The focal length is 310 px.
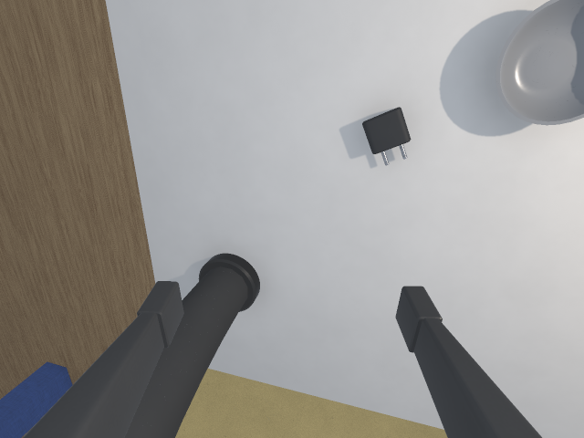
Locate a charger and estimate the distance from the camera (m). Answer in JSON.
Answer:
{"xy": [387, 132], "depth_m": 0.309}

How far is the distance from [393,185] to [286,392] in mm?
482

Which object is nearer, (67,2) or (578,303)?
(578,303)

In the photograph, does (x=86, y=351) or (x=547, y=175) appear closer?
(x=547, y=175)

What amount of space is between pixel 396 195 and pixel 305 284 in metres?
0.172

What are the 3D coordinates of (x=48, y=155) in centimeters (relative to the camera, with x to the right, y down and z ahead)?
(-102.0, -26.6, 128.7)

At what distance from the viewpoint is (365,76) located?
31.2cm

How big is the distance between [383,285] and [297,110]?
0.786 feet

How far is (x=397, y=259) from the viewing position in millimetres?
377

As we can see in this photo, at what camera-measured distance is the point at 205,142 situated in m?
0.386

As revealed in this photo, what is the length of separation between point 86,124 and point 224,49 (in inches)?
44.05

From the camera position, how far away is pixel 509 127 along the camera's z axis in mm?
296

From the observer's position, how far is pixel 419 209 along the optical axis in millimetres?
348

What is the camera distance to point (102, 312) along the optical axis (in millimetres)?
1582

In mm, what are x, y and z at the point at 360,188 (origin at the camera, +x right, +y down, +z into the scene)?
(80, -35, 356)

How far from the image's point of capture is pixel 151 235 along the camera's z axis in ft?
1.532

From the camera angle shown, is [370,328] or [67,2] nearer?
[370,328]

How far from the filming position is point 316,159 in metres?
0.357
